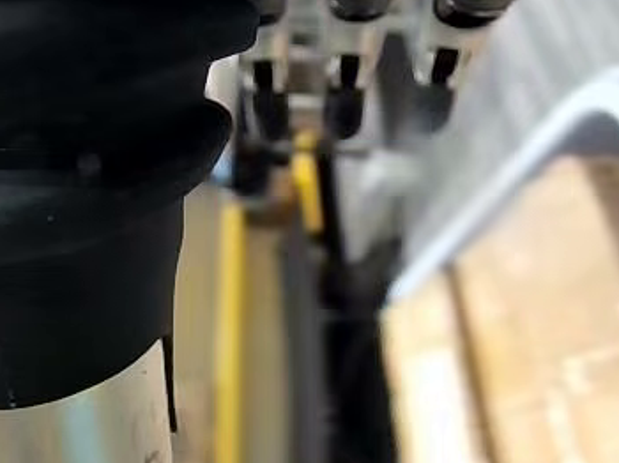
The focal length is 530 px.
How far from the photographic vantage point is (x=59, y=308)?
61mm

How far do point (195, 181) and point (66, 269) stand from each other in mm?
18

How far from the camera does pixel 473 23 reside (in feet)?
0.381

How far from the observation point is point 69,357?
0.065 meters

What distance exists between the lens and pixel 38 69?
4.8 cm

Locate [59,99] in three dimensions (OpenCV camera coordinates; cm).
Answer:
(-2.4, -1.3, 5.0)

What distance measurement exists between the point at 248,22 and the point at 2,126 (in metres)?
0.031

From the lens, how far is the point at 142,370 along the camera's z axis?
0.242 feet

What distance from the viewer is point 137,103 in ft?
0.184

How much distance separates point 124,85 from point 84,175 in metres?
0.010

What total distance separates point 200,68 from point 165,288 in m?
0.030

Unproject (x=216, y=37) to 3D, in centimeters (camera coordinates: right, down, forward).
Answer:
(-1.1, -2.2, 6.0)

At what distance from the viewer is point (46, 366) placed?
2.55 inches

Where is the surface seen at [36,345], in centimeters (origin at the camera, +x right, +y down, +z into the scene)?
(-3.2, 1.3, 6.3)

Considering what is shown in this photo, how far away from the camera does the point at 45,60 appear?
0.048 metres

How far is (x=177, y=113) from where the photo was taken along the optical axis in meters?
0.061
